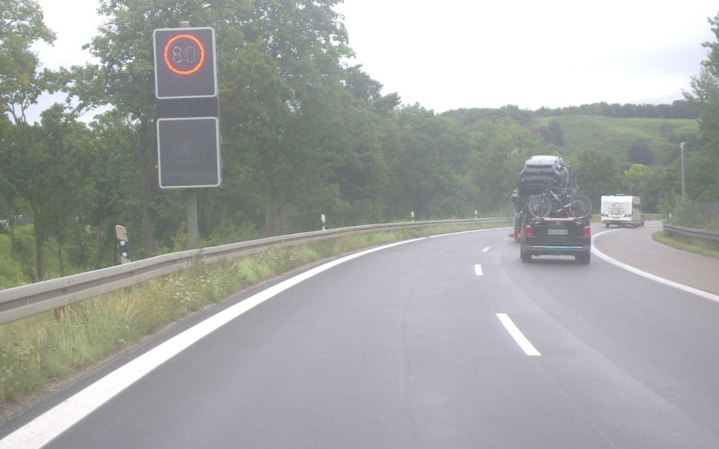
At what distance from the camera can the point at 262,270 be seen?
28.4m

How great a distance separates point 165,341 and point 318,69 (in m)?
47.7

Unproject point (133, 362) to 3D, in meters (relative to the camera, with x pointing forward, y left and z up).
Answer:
(14.01, 2.18, -1.32)

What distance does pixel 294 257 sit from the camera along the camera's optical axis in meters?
31.3

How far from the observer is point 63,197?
233ft

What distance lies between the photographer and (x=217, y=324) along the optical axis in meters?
18.5

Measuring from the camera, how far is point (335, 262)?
37.3m

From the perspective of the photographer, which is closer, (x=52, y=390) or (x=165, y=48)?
(x=52, y=390)

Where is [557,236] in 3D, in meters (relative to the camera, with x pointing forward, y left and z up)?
(39.11, -5.30, -0.33)

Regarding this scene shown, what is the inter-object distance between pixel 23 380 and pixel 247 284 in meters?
14.4

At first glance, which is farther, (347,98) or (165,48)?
(347,98)

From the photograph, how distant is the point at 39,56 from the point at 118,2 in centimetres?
1243

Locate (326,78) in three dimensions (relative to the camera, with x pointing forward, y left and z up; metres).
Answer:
(63.83, 1.43, 6.34)

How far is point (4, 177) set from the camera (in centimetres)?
6054

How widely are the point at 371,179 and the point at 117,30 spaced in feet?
140

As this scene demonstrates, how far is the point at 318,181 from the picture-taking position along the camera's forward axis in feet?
217

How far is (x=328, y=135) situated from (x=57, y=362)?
2600 inches

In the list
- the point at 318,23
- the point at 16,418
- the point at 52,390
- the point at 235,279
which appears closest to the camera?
the point at 16,418

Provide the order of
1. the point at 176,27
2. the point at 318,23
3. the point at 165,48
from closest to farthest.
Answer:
the point at 165,48 < the point at 176,27 < the point at 318,23

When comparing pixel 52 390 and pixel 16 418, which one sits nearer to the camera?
pixel 16 418

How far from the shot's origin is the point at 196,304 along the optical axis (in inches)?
772

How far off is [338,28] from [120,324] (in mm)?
53453

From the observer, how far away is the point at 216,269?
77.0ft
